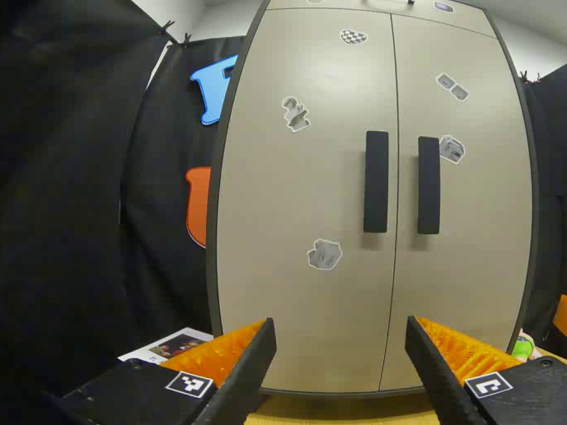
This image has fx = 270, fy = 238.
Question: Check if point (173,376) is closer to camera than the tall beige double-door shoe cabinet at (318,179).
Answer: Yes

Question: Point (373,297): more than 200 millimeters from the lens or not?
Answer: Yes

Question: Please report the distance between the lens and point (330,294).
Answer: Approximately 334 millimeters

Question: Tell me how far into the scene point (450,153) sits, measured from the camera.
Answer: Approximately 309 millimeters

